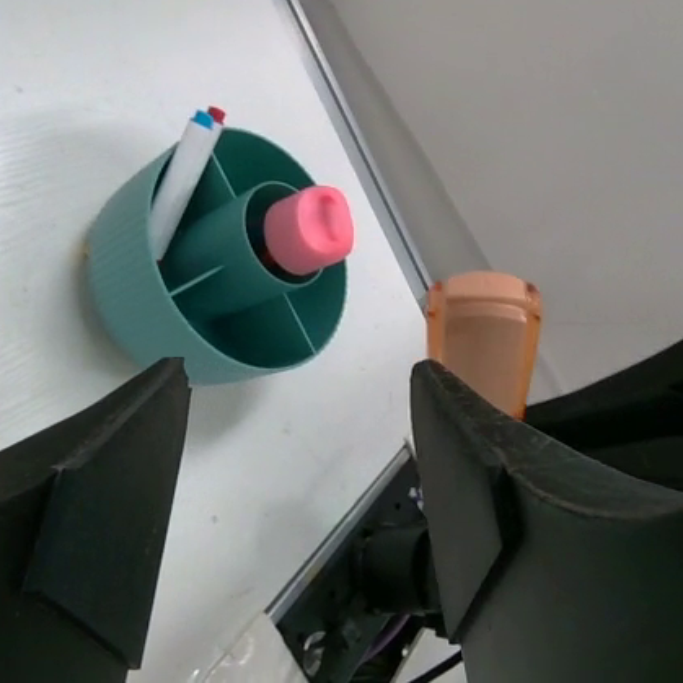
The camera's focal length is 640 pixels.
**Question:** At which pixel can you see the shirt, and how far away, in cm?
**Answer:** Shirt not visible.

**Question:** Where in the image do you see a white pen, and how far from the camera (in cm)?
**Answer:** column 186, row 170, 35 centimetres

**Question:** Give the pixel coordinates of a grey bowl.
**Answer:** Not found.

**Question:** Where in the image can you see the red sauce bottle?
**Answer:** Not in this picture.

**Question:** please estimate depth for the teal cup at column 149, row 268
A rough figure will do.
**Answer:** Roughly 33 centimetres.

